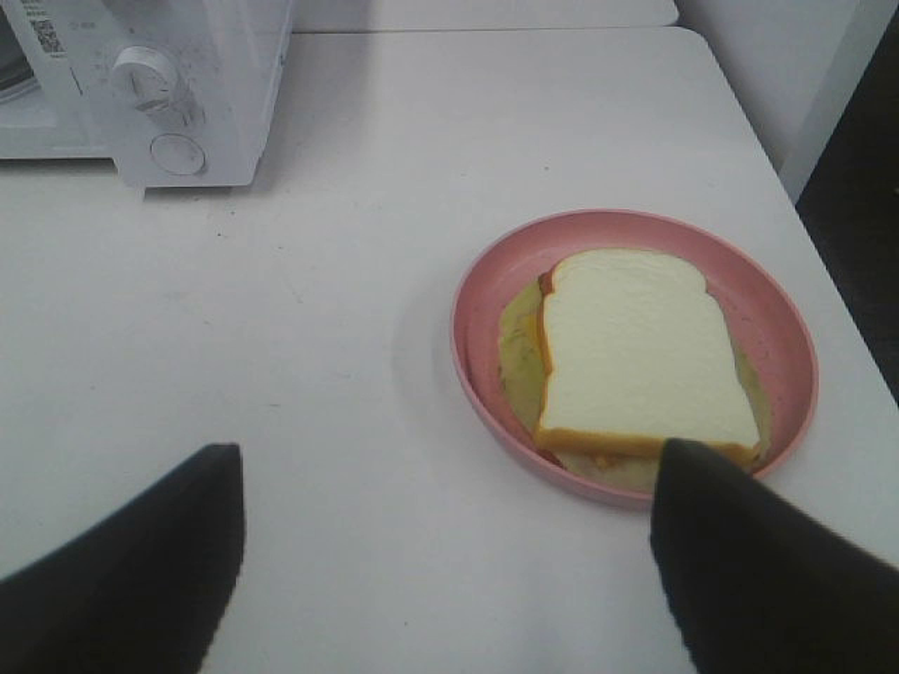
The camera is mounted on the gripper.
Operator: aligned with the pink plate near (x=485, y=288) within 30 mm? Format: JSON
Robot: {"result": false}
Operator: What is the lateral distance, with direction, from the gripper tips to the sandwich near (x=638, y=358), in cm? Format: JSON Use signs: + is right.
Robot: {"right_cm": 10.4}
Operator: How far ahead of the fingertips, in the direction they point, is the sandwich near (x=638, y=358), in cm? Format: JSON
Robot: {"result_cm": 23.3}
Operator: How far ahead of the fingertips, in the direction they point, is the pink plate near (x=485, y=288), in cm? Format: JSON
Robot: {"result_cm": 31.9}
